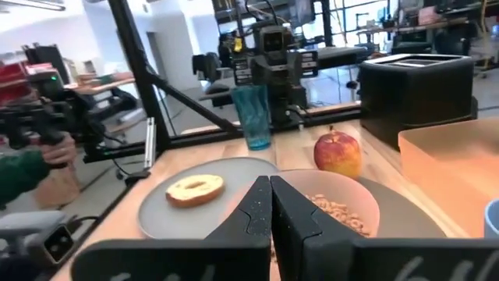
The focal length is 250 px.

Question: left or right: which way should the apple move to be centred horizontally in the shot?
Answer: Left.

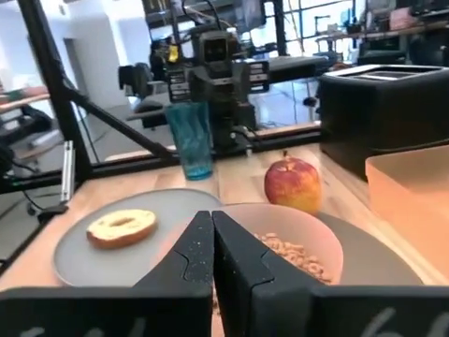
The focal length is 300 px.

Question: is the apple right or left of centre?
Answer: Right.

